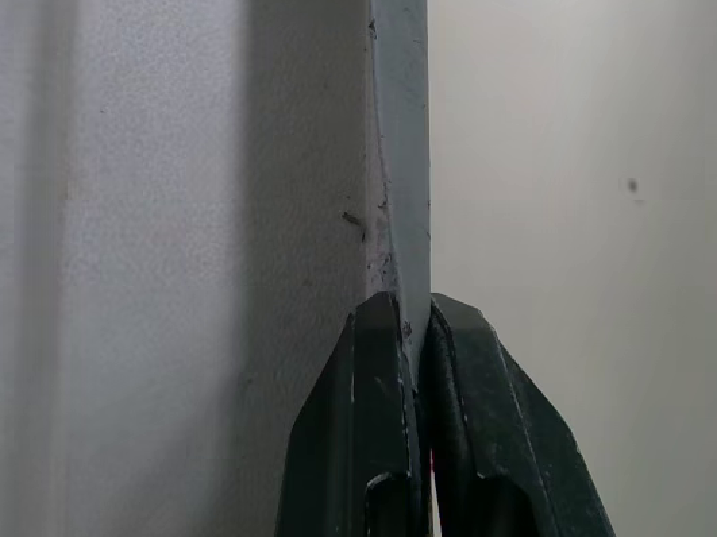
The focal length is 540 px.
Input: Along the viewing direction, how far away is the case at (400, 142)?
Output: 82 millimeters, roughly.
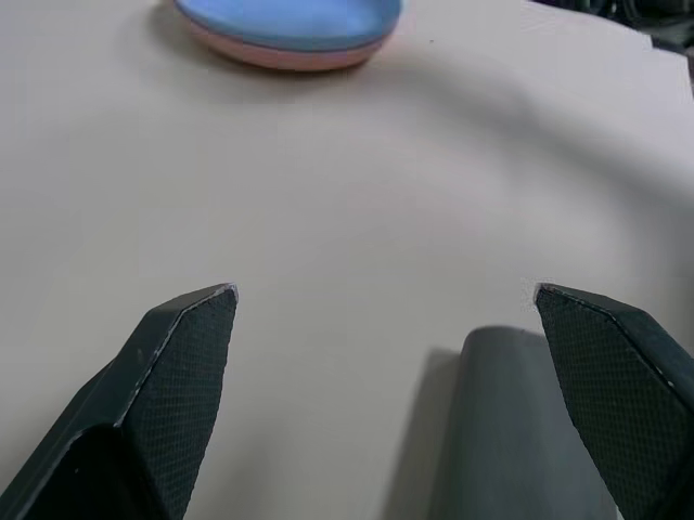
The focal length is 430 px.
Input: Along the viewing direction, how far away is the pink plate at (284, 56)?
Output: 299 millimeters, roughly.
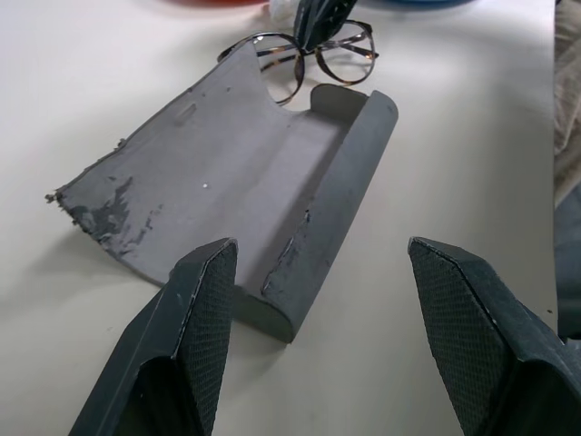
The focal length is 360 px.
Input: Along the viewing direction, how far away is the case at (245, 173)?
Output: 212 millimeters, roughly.
